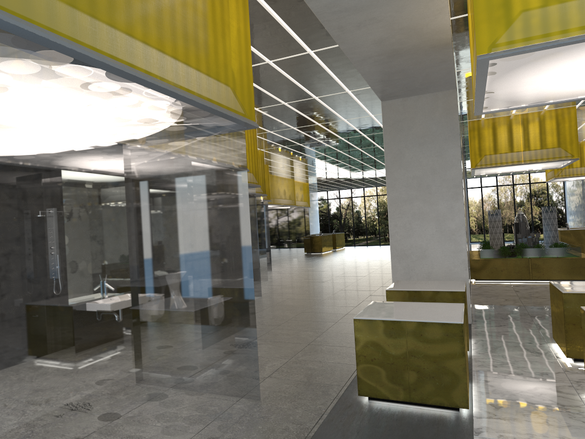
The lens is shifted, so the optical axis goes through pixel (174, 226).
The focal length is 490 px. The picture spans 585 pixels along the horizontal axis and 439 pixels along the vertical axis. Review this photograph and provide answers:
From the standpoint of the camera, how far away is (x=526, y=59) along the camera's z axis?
213 inches

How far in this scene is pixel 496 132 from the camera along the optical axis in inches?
682

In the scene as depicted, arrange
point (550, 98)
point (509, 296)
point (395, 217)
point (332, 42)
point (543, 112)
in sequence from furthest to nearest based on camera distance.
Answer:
1. point (543, 112)
2. point (509, 296)
3. point (395, 217)
4. point (332, 42)
5. point (550, 98)

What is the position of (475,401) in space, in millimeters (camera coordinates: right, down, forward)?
(3961, 2297, 6417)

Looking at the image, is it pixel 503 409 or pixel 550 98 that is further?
pixel 550 98

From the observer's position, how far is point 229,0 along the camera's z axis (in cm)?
641

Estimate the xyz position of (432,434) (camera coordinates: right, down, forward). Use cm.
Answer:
(291, 234, 551)

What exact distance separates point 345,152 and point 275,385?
1882 centimetres

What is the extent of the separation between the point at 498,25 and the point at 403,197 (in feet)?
23.1

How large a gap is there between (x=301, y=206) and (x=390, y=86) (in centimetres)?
2837

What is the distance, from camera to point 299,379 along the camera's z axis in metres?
7.74

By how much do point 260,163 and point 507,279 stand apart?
33.9 feet

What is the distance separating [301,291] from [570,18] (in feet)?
45.8

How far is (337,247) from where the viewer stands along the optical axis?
4561cm

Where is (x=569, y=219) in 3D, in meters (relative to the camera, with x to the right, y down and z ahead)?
(32.30, -0.63, 39.78)

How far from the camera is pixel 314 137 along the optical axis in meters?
19.4

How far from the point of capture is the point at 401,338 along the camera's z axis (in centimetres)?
629

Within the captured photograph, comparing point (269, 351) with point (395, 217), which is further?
point (395, 217)

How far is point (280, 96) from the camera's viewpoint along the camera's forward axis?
42.6ft

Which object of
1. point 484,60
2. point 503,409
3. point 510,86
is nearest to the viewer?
point 484,60

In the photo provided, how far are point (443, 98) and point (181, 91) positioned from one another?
8.84 m

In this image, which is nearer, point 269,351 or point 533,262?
point 269,351

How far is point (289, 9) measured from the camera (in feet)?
25.6
